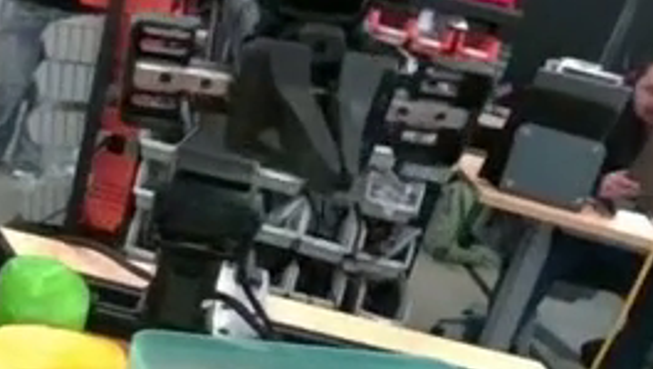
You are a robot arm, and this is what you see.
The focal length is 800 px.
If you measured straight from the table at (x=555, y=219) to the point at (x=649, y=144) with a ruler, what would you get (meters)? 0.41 metres
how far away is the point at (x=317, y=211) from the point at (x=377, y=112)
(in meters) 1.91 metres
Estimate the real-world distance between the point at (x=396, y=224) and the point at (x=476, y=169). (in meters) 0.28 metres
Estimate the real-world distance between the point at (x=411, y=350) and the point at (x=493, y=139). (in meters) 1.66 metres
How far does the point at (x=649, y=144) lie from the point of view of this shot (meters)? 2.47 metres
